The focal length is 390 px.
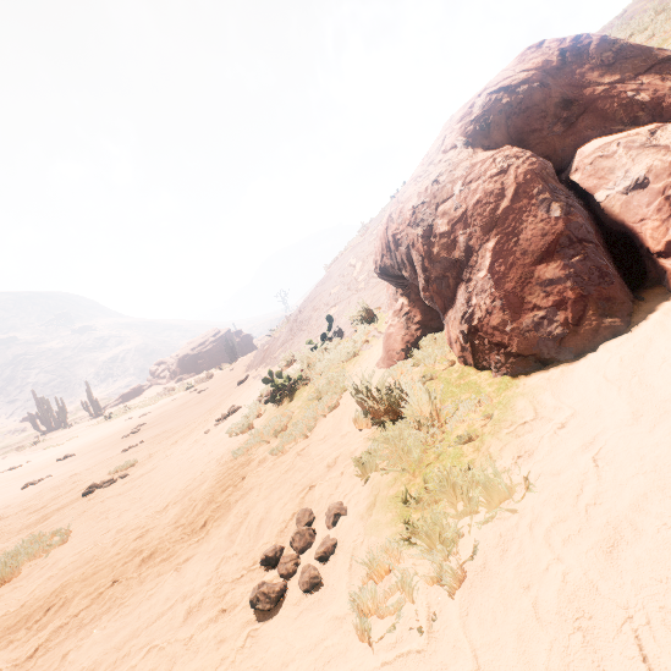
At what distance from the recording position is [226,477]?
4.82m

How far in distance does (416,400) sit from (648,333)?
156 centimetres

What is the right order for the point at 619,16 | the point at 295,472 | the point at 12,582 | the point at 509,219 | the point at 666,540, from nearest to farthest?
the point at 666,540
the point at 509,219
the point at 295,472
the point at 12,582
the point at 619,16

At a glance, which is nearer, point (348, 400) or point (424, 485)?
point (424, 485)

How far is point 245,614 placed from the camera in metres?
2.35

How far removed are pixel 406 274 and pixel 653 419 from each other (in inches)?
103

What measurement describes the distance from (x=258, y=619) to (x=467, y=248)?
2.96m

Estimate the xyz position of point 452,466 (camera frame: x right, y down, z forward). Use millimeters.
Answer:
(727, 804, 2468)

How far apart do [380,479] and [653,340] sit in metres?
1.95

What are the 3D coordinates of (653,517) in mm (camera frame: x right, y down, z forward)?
(1238, 705, 1563)

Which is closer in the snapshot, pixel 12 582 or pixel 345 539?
pixel 345 539

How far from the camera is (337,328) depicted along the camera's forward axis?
808 cm

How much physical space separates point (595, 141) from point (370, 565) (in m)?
3.59

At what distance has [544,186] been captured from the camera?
2977 mm

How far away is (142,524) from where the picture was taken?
4655 mm

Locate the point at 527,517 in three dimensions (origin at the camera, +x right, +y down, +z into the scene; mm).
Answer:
(903, 851, 1885)

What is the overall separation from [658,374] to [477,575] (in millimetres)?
1453

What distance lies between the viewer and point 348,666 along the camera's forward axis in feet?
5.52

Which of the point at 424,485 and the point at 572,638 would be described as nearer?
the point at 572,638

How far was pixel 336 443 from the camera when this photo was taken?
12.7 feet

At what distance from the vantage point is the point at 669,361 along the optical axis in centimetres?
216

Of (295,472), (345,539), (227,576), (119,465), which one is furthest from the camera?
(119,465)

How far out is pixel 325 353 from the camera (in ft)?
22.0
